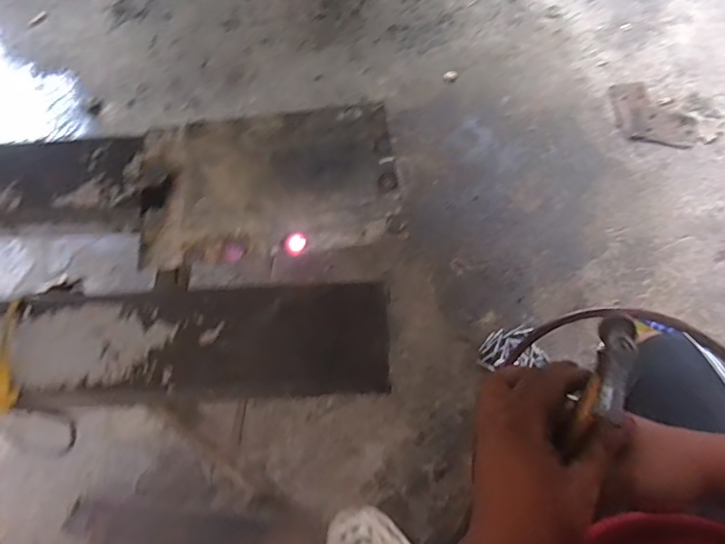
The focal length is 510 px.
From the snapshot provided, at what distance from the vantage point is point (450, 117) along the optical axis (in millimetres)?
1061

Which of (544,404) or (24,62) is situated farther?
(24,62)

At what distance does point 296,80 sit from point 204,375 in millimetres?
853

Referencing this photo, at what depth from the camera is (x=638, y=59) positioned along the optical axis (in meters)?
1.050

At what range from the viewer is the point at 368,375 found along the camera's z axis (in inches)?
17.48

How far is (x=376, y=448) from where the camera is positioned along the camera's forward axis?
89.8cm

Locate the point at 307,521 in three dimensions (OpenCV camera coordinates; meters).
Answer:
(-0.088, 0.406, 0.866)

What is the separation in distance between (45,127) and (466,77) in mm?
923

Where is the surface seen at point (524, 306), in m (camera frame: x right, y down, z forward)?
(0.308, 0.064, 0.958)

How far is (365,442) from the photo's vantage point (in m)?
0.902

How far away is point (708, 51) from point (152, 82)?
123.5 cm

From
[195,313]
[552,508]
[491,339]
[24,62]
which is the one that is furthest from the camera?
[24,62]

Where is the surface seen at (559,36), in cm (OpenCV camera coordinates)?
(44.0, -52.4, 108.7)

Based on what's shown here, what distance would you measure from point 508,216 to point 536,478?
715 millimetres

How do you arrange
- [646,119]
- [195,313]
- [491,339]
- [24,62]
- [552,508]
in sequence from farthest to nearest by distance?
[24,62] > [646,119] > [491,339] > [195,313] > [552,508]

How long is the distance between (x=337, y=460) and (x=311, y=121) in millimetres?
601

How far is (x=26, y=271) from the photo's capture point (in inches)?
41.14

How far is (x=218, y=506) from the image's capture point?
2.868 ft

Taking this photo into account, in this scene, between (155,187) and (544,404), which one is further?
(155,187)

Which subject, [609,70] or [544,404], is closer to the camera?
[544,404]

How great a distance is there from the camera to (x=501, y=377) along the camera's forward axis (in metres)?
0.426

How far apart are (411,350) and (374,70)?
0.616 metres

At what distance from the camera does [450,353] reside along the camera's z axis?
95.0 cm
